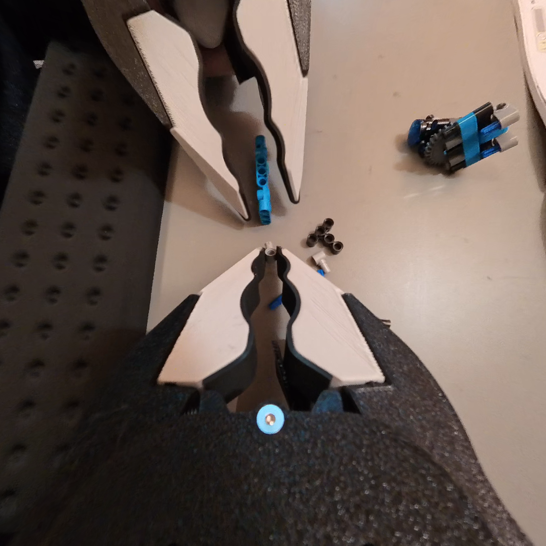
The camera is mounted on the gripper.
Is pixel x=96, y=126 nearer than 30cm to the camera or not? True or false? True
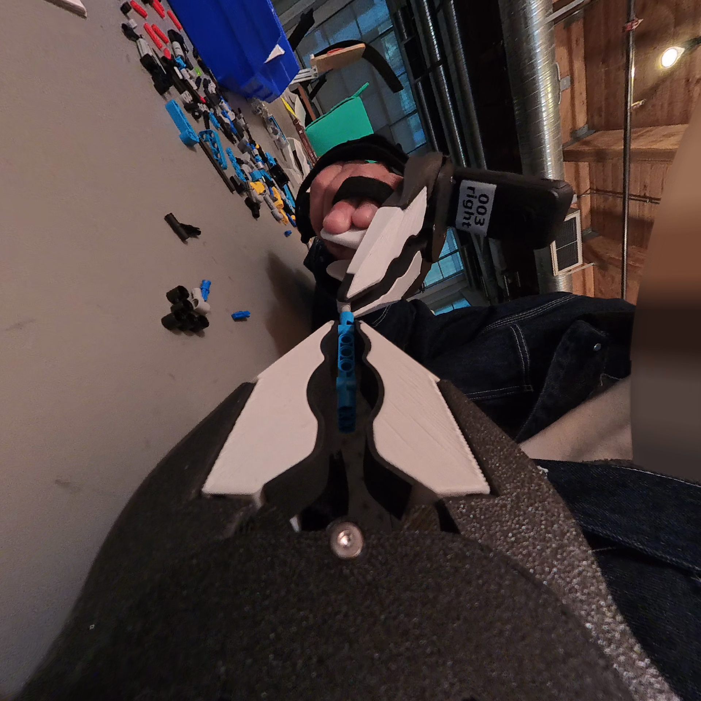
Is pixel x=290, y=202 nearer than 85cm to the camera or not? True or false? True
